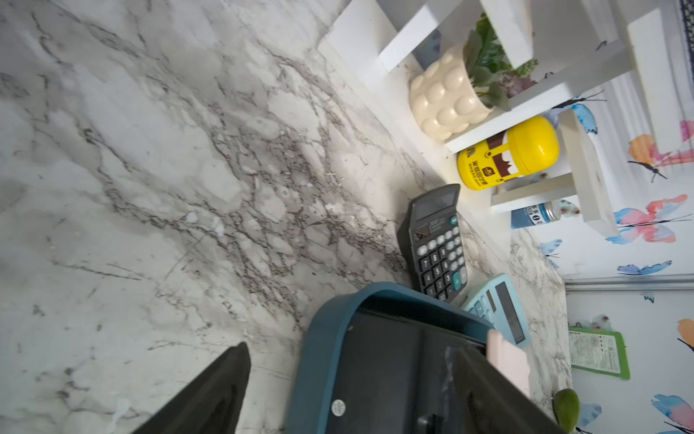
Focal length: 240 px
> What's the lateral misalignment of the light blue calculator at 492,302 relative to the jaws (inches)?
8.4 inches to the right
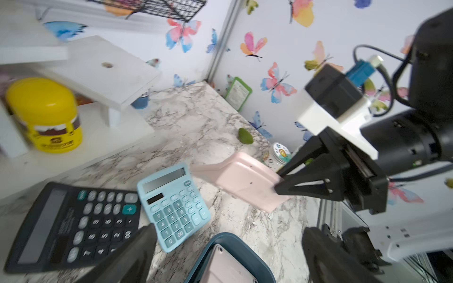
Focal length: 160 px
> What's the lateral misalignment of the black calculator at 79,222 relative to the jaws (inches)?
9.6 inches to the left
